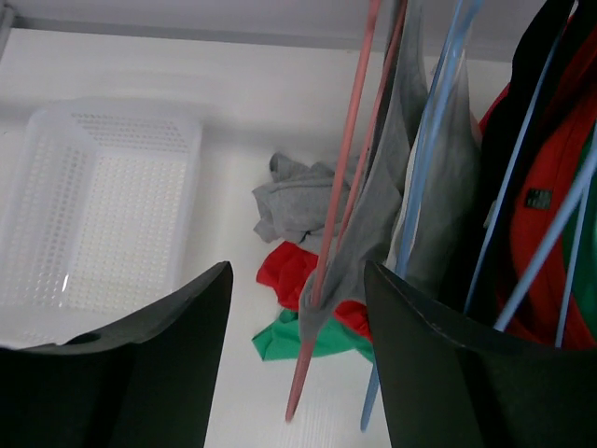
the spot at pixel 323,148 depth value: 577 mm
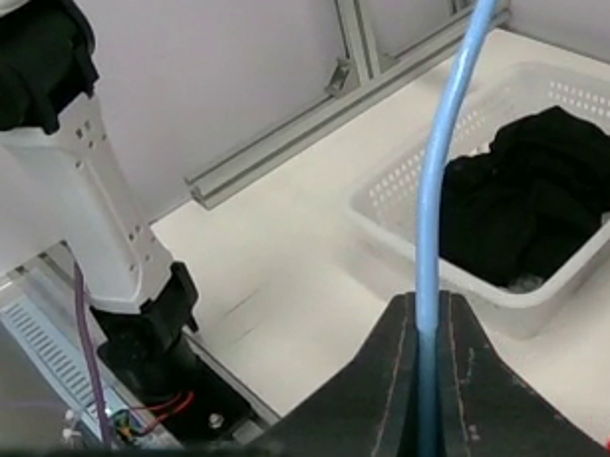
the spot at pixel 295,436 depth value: 80 mm
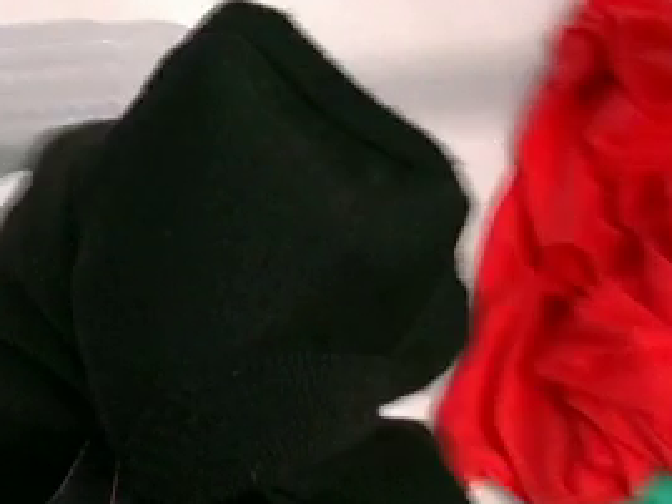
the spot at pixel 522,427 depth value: 529 mm
